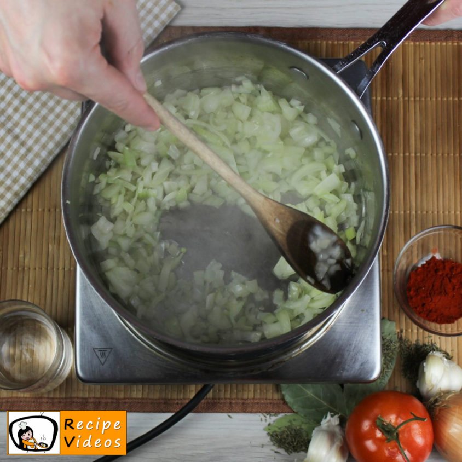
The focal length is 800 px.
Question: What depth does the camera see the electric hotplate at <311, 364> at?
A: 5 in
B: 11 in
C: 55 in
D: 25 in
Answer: D

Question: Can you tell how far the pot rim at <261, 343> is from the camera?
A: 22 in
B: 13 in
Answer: A

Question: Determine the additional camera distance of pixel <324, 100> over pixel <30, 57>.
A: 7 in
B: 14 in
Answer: A

